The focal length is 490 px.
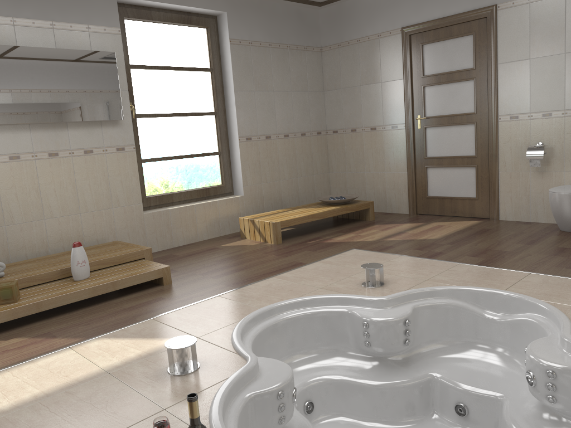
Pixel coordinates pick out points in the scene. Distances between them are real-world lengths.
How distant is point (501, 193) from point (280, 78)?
9.27 ft

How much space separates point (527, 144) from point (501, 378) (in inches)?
112

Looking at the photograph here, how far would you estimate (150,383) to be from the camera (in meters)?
2.20

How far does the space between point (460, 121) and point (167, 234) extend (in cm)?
330

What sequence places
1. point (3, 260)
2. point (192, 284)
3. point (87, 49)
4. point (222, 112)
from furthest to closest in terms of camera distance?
point (222, 112), point (87, 49), point (3, 260), point (192, 284)

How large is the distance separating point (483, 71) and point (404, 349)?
332cm

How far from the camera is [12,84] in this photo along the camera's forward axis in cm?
387

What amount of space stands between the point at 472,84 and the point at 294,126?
2.12 metres

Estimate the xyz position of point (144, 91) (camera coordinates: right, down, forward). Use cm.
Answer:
(-141, -122, 494)

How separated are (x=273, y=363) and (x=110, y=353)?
86cm

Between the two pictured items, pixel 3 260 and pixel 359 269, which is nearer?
pixel 359 269

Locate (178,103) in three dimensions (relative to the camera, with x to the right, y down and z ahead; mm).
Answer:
(-1129, -1164, 5227)

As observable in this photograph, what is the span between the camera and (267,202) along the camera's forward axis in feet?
19.5

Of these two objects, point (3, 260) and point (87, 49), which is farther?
point (87, 49)

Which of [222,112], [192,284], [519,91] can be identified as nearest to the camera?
[192,284]

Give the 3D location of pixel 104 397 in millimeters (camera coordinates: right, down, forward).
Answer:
(-771, 782, 2106)

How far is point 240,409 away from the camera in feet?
6.67

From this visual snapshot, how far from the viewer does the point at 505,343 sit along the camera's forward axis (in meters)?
2.92

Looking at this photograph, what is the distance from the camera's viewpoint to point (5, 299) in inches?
122

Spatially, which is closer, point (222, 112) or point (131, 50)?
point (131, 50)

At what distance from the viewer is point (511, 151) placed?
4.94 metres

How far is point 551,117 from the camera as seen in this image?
4.62m

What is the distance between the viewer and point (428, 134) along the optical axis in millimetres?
5581
